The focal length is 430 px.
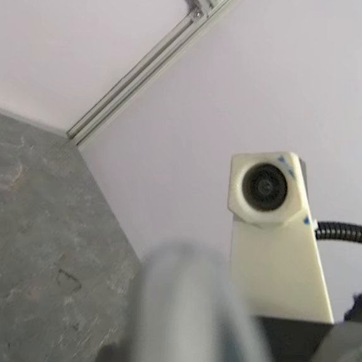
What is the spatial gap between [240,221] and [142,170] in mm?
665

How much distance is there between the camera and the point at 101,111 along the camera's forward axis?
90.0 centimetres

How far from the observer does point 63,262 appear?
59.8 centimetres

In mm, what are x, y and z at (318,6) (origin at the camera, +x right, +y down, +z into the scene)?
(262, -316, 796)

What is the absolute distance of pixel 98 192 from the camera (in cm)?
83.3

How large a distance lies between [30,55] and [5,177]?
21.0 centimetres

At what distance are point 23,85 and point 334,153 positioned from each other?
0.561 m

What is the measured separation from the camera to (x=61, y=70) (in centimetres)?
76.0

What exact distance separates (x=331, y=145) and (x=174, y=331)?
2.402 feet

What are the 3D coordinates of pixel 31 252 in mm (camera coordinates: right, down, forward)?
(-189, 81, 549)

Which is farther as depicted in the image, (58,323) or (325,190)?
(325,190)

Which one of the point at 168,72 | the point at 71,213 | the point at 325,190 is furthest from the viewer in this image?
the point at 168,72

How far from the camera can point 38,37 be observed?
0.668 metres

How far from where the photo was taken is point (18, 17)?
61.2 centimetres

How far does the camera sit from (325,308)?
199mm

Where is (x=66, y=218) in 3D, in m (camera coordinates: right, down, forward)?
(-0.179, 0.051, 0.673)

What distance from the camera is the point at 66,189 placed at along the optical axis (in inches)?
28.53

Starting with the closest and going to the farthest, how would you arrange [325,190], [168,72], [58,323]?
[58,323], [325,190], [168,72]

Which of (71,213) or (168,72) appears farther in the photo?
(168,72)

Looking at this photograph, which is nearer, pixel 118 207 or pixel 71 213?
pixel 71 213

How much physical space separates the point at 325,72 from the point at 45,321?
60.4 centimetres

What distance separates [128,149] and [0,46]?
0.338 meters

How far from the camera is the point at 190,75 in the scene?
86.4 cm
